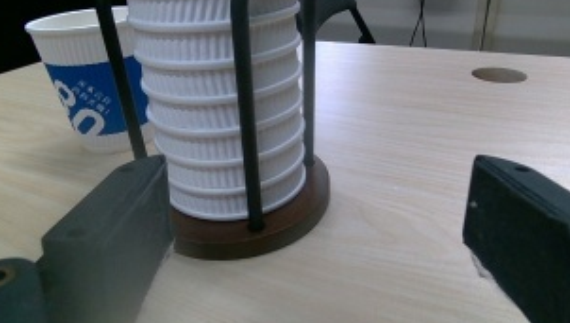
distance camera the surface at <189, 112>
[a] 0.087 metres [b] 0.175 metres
b
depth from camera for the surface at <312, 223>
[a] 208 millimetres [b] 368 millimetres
a
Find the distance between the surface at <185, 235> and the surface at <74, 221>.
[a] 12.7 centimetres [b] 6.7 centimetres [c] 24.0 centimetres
a
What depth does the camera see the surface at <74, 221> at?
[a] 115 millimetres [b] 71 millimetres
b
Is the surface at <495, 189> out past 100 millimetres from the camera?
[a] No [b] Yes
a
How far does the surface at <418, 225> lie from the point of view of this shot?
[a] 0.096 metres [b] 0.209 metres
b
